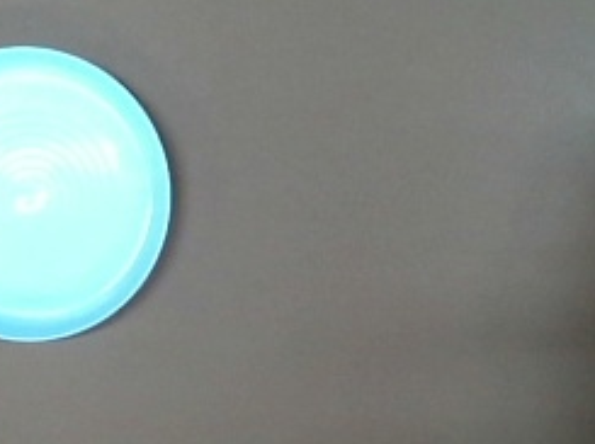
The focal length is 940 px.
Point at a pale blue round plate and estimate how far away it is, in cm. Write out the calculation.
Pixel: (27, 171)
Edge pixels: (26, 47), (26, 340)
Size in pixels = 340 − 47 = 293 px
True size ≈ 18.5 cm
Distance from the camera = focal length × true size / size in pixels = 940 × 18.5 / 293 = 59.4 cm
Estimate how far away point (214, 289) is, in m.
0.621
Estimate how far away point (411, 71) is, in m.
0.598
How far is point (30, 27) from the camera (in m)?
0.600
